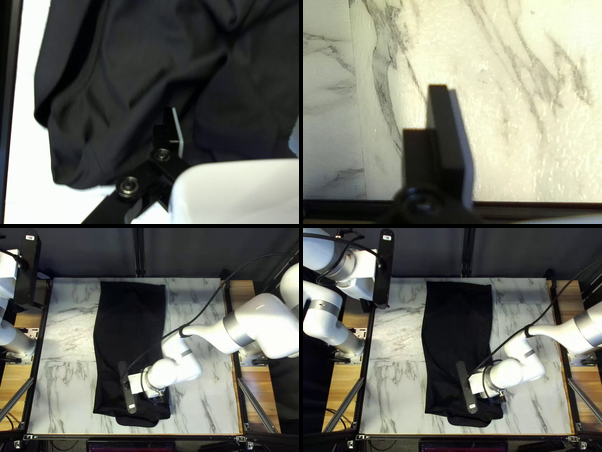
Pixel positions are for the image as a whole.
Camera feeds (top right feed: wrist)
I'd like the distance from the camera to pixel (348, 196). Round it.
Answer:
~61 centimeters
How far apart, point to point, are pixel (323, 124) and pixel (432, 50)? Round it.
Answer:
~16 centimeters
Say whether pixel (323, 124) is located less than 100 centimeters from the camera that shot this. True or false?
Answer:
True
